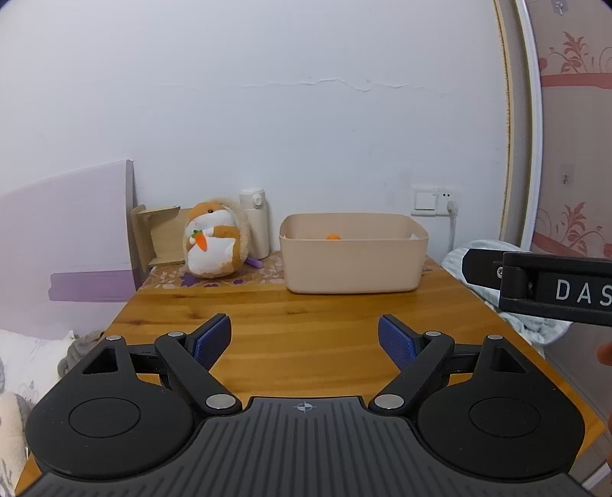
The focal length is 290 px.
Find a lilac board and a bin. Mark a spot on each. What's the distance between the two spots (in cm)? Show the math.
Lilac board: at (65, 237), depth ≈ 61.4 cm
Bin: at (354, 260), depth ≈ 50.8 cm
Offset in the image plane ≈ 78.6 cm
Depth offset = 61.4 − 50.8 = 10.6 cm
Straight-line distance = √(offset in the image plane² + depth offset²) = √(78.6² + 10.6²) = 79.3 cm
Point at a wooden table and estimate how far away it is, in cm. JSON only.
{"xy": [314, 344], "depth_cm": 41.6}
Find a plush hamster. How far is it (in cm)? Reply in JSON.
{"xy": [214, 243], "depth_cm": 58.0}
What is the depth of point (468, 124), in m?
0.718
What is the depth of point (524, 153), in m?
0.743
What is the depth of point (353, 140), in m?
0.715
